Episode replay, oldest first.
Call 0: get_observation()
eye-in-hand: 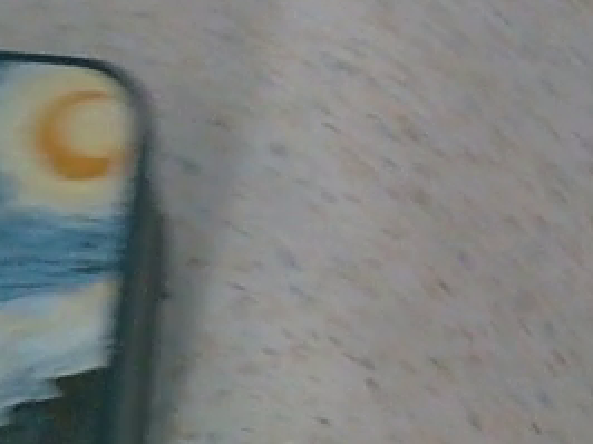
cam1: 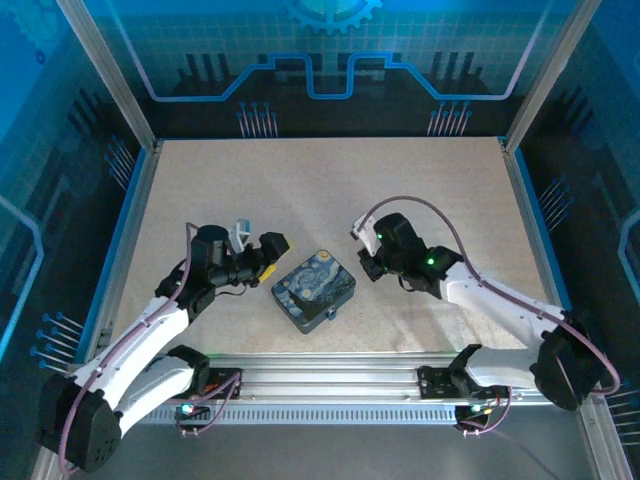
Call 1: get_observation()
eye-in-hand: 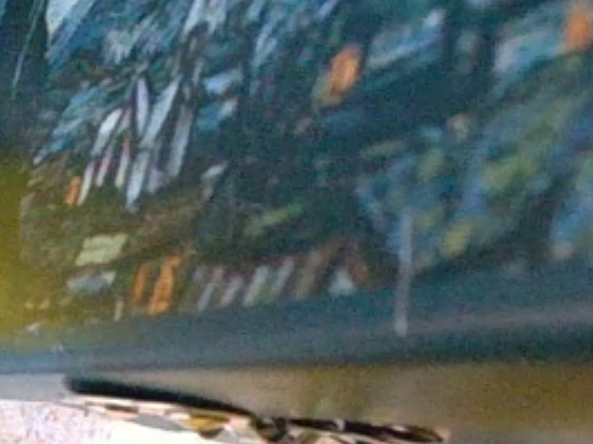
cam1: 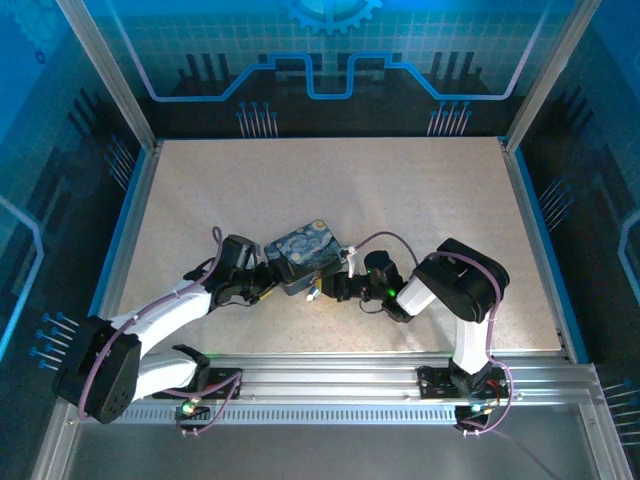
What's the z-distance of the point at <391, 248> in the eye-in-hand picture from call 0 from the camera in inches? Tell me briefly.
Depth: 10.0 in.

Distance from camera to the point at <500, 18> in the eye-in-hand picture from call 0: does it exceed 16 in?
no

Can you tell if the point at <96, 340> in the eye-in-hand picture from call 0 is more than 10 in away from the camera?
no

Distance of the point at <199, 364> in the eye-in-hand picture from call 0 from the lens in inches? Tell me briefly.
Depth: 9.4 in.

